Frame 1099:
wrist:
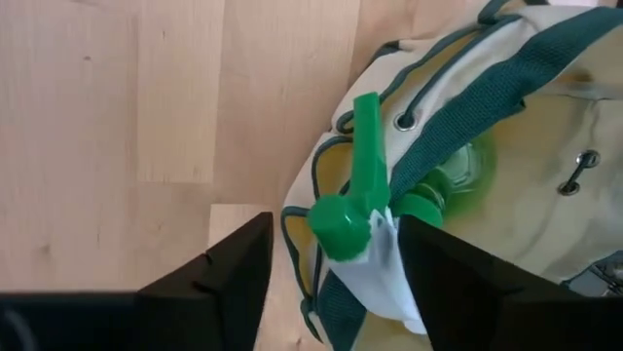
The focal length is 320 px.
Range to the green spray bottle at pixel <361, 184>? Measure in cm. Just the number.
10.0
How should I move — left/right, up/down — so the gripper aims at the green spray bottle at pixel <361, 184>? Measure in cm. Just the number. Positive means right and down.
+0.6, -1.7
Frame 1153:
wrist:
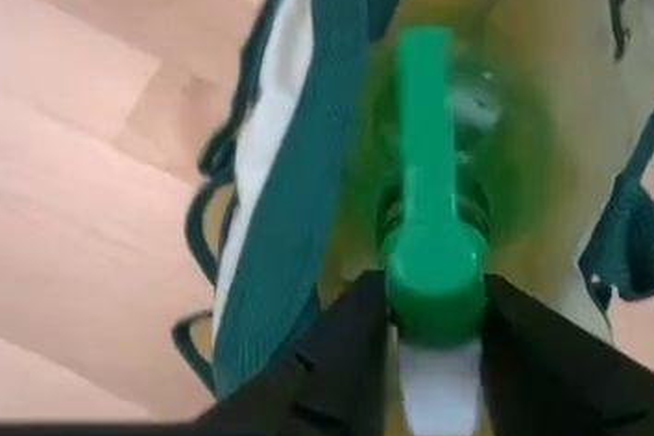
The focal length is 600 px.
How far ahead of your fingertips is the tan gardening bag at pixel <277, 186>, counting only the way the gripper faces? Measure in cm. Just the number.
1.7
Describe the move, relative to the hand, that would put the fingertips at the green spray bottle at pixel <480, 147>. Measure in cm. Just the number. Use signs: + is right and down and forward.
+1.3, -1.8, +4.0
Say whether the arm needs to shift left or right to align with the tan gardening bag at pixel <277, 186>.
left
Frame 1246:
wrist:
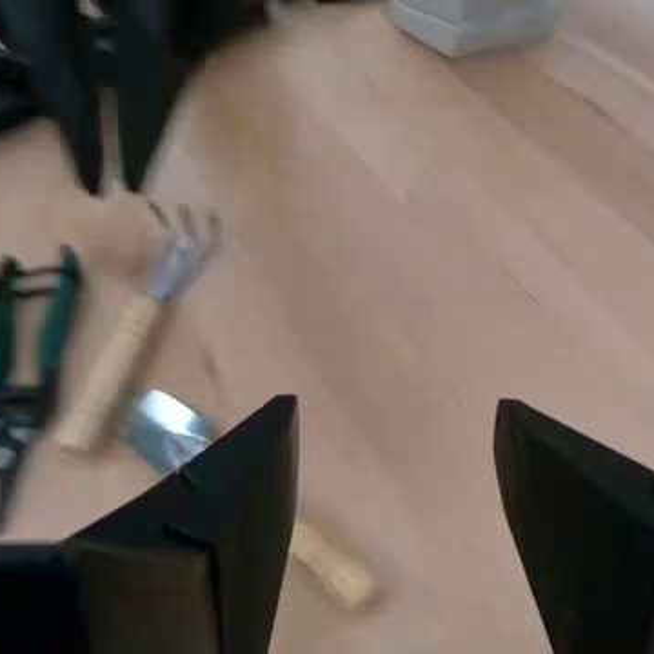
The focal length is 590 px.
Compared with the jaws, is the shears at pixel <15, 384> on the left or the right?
left
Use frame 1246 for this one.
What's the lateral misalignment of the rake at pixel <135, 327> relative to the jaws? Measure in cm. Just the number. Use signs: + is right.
-12.7
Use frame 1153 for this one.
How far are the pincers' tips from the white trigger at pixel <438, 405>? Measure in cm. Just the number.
1.9
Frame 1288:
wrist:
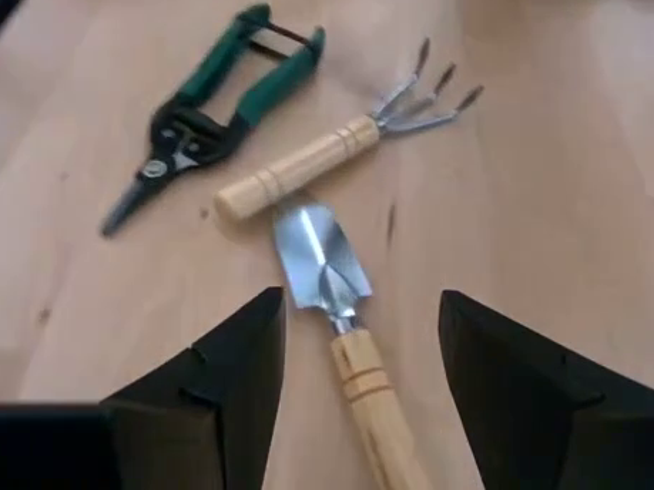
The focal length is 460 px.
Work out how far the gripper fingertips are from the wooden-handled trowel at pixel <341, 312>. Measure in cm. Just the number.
7.8
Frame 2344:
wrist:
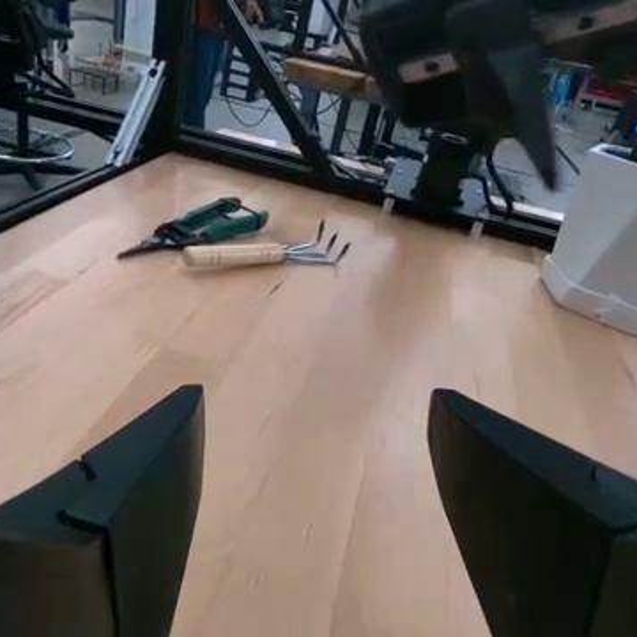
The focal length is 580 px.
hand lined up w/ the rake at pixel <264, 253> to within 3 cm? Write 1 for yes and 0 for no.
0
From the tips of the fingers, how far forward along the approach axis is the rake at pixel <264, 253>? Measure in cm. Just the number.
39.0
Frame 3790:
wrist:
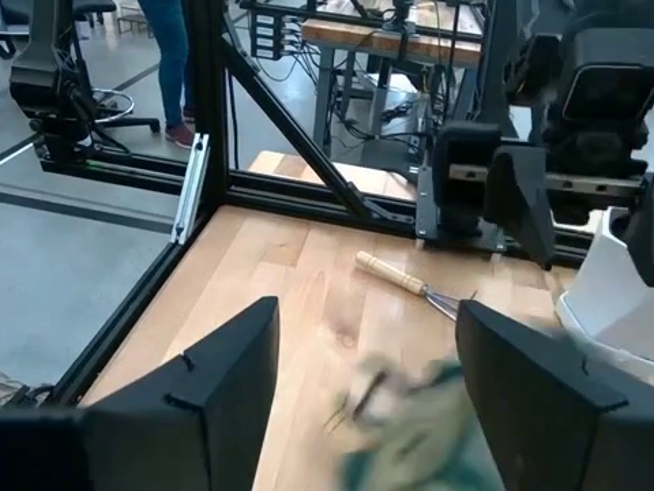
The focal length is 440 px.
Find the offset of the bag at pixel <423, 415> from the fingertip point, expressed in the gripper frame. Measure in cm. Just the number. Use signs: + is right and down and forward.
+7.5, +24.1, +23.5
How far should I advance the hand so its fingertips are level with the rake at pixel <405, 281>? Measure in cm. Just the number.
40.1
